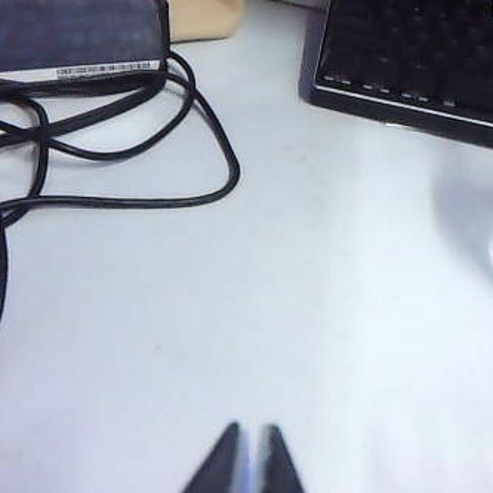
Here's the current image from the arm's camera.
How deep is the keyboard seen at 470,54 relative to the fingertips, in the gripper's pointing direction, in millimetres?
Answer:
around 339mm
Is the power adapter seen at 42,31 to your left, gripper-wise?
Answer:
yep
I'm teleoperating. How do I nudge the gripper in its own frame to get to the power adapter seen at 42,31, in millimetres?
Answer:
left by 131mm / down by 25mm / forward by 260mm
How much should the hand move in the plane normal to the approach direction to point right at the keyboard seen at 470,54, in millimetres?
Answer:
right by 101mm / down by 63mm
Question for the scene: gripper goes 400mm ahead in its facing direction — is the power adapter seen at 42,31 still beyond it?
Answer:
nope
